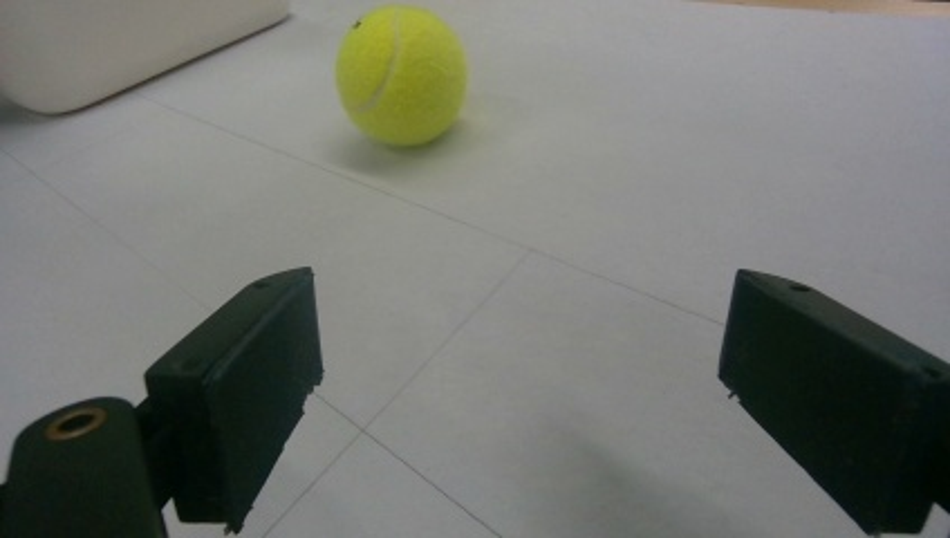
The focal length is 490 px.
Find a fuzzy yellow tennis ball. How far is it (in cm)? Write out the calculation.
Location: (399, 61)
Edge pixels: (337, 75), (464, 75)
Size in pixels = 464 − 337 = 127 px
Physical size ≈ 6.1 cm
Distance = focal length × physical size ÷ size in pixels = 490 × 6.1 ÷ 127 = 23.5 cm
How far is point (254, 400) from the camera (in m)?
0.072
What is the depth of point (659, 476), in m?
0.126
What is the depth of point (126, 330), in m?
0.188
